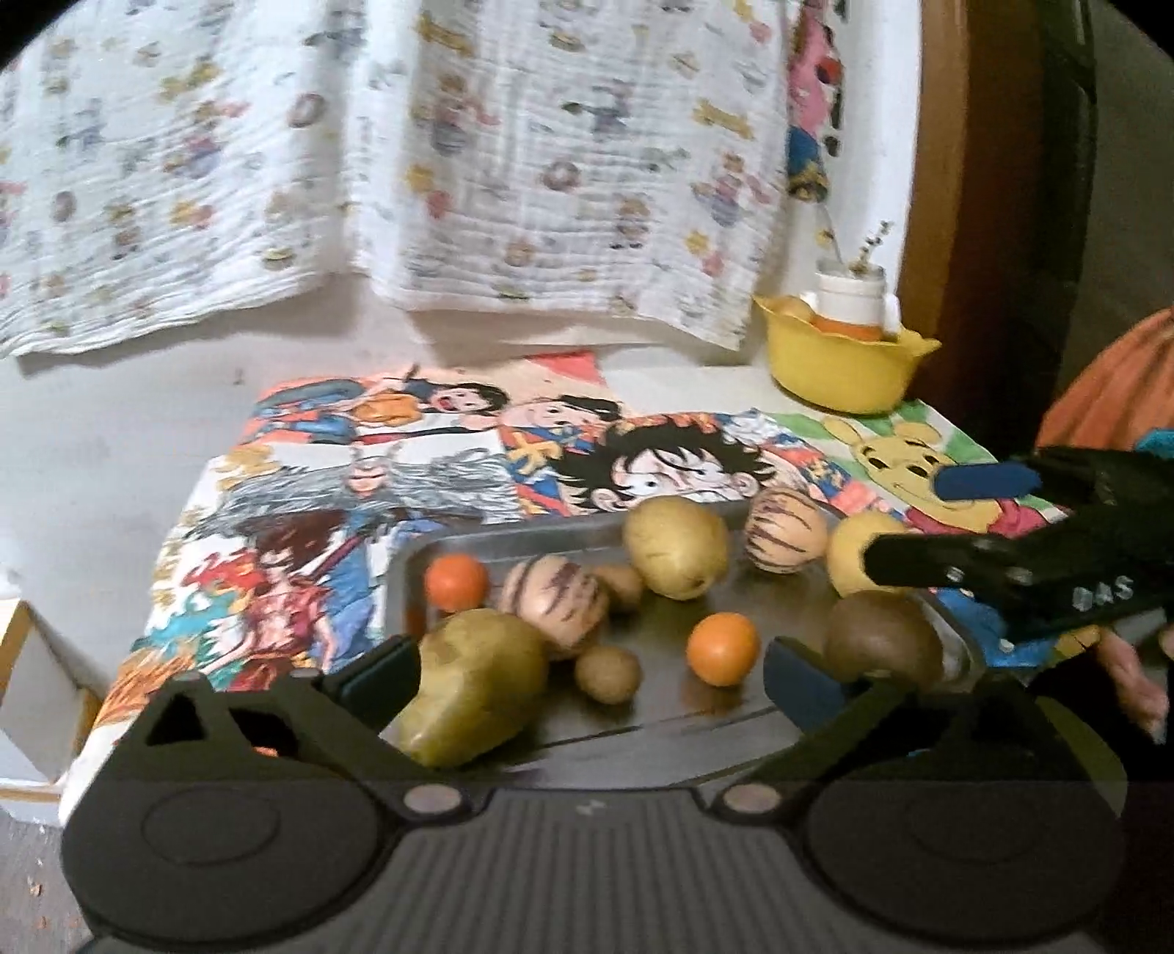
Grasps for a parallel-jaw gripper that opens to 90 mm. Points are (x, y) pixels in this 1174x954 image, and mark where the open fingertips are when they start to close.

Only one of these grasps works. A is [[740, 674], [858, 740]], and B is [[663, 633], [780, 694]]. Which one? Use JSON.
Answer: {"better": "B", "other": "finger_hits_object"}

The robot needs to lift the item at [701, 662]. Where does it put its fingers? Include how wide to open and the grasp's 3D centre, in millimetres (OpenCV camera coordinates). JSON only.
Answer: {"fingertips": [[663, 651], [770, 684]], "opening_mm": 55, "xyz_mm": [60, 77, 250]}

